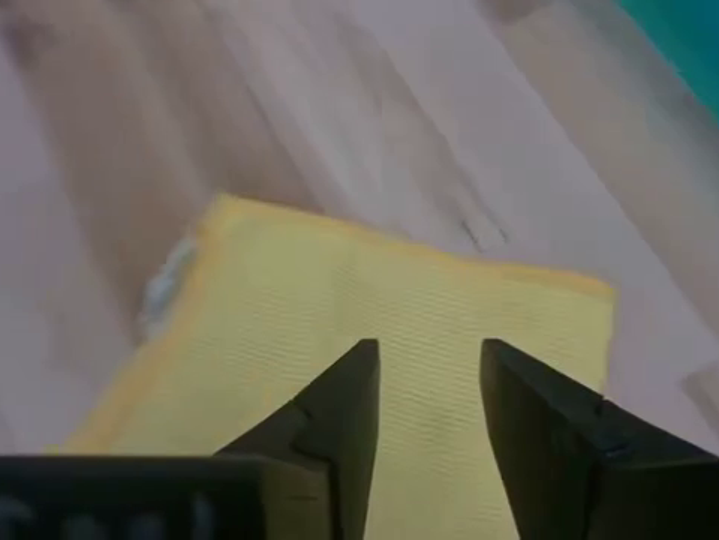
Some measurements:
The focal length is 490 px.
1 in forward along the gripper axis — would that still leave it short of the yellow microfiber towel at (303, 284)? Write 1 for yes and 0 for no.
1
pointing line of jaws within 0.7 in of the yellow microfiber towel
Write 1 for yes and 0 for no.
0
